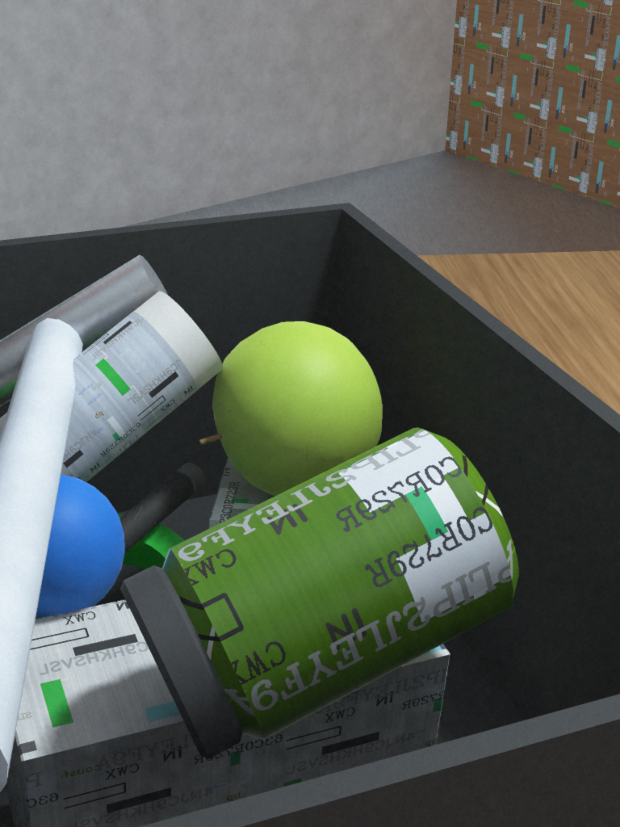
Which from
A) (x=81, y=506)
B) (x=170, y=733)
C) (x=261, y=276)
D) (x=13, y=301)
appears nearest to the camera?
(x=170, y=733)

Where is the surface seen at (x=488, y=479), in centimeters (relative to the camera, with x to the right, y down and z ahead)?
(8.1, 3.0, 55.9)

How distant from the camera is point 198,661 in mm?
373

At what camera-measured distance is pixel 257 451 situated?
1.785ft

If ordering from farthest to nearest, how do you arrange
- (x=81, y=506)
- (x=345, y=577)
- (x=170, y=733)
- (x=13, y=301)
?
(x=13, y=301) → (x=81, y=506) → (x=170, y=733) → (x=345, y=577)

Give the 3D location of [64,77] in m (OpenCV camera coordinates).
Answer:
(-0.587, -0.803, 2.944)

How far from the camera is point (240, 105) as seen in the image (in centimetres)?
331.6

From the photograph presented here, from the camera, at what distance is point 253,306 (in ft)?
2.217

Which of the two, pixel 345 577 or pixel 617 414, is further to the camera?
pixel 617 414

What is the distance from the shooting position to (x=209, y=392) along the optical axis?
0.690 metres

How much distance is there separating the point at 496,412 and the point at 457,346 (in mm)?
41

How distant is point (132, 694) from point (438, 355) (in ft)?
0.766

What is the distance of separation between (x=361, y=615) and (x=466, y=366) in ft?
0.677

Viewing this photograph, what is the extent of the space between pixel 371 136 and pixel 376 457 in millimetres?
3376

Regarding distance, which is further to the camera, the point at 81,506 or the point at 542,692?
the point at 542,692

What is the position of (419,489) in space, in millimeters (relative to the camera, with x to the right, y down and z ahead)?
(35, 24, 392)

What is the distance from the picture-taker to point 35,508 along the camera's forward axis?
0.400 metres

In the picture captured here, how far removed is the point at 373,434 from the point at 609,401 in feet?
1.115

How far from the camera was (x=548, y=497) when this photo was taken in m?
0.512

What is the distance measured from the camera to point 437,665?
1.510 feet

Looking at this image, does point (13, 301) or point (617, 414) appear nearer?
point (617, 414)

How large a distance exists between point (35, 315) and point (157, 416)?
0.123 meters

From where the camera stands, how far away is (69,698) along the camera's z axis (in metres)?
0.430
